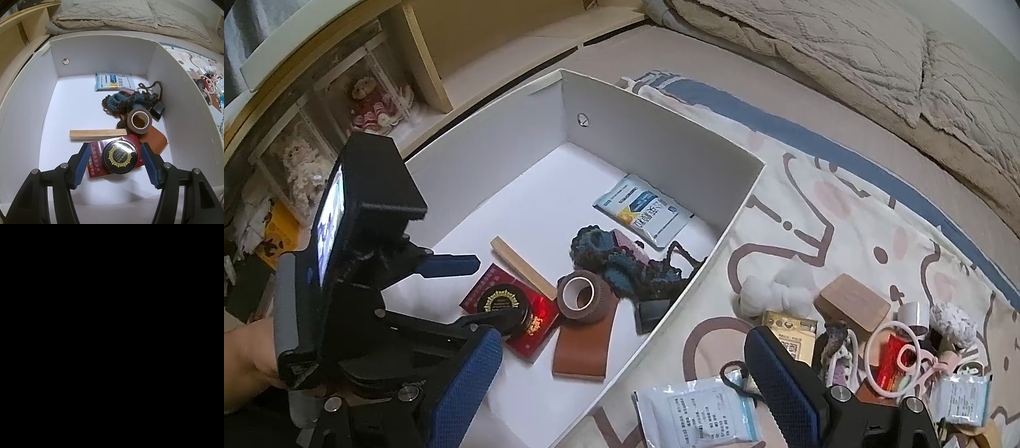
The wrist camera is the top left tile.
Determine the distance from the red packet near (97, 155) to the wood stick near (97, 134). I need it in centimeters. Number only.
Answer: 3.5
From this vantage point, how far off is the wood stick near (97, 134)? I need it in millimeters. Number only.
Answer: 160
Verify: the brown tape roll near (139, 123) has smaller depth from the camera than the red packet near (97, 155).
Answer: no
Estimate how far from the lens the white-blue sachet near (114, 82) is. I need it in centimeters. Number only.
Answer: 23.2
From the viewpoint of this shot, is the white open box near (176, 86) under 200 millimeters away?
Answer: yes
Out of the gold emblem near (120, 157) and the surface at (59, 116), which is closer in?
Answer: gold emblem near (120, 157)
